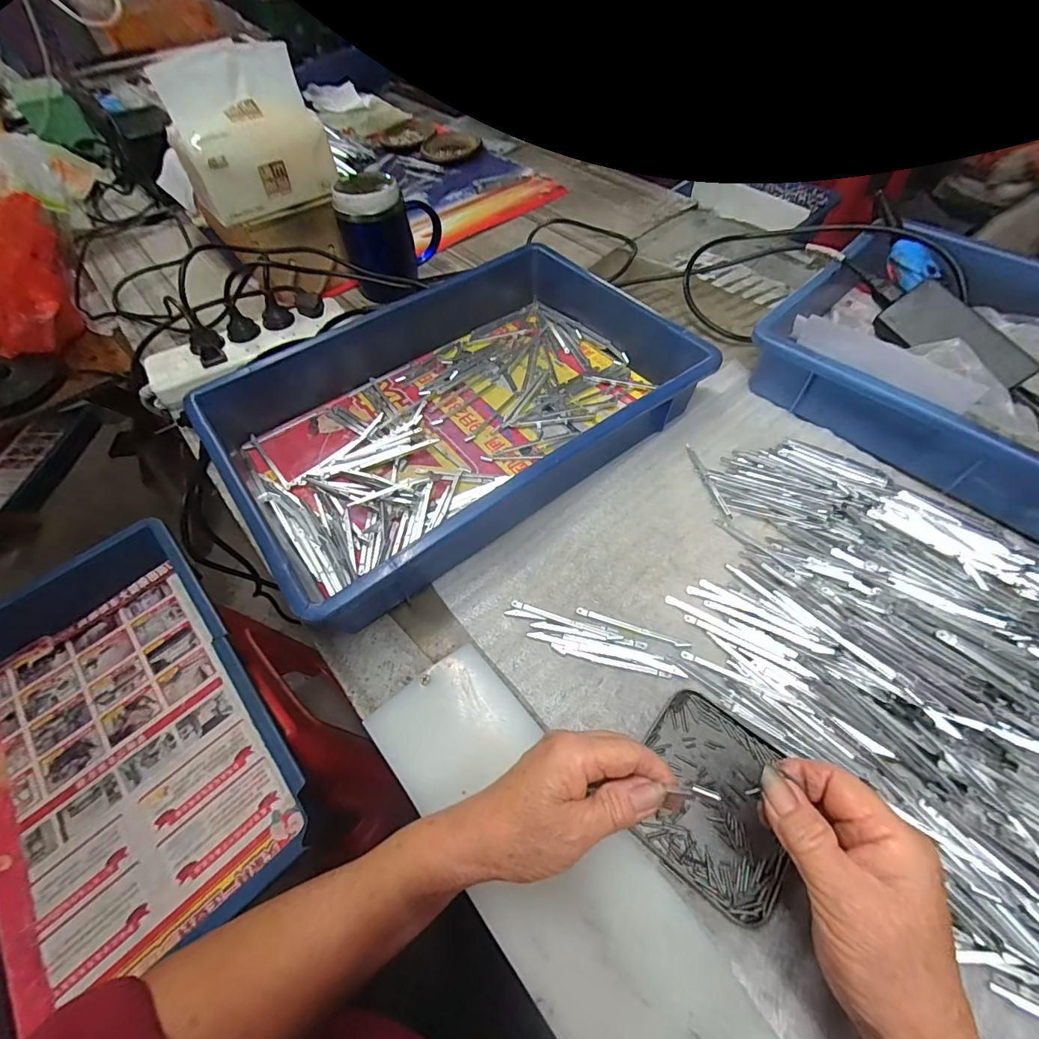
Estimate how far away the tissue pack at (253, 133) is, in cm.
53.8
